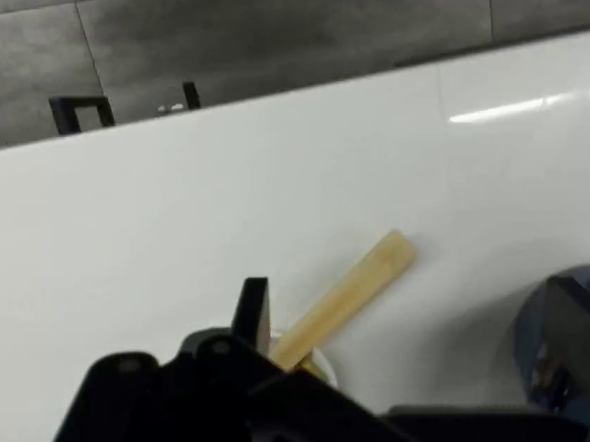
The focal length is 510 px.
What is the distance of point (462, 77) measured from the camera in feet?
1.193

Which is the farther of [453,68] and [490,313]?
[490,313]

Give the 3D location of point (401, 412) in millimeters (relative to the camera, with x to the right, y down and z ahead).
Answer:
(20, 36, 96)

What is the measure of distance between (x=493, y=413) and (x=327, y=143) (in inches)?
11.03

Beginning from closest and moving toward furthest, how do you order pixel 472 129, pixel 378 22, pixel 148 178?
pixel 148 178
pixel 472 129
pixel 378 22

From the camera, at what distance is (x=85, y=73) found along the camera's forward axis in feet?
4.194

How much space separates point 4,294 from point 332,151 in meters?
0.240

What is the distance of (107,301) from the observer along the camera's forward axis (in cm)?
35.9

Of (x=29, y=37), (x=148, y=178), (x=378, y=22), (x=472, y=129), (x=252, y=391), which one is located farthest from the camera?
(x=378, y=22)

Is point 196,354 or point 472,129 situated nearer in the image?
point 196,354

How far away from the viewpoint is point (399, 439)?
76 millimetres

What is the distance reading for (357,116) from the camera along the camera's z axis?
0.358 meters

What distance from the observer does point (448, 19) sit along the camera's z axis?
1385 mm

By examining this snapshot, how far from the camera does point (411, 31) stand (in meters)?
1.378

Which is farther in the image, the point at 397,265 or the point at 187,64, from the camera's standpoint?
the point at 187,64

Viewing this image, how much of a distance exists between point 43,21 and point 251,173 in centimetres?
113.1

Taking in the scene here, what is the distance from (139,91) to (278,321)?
1074mm

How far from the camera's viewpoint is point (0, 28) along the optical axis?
122.6cm

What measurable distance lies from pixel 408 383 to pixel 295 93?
249 mm

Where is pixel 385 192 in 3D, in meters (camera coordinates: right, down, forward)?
(0.066, -0.021, 0.374)

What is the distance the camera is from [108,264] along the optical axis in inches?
13.91

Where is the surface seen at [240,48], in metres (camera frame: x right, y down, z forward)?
(-0.138, -0.439, 1.319)

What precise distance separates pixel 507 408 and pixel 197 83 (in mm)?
1319
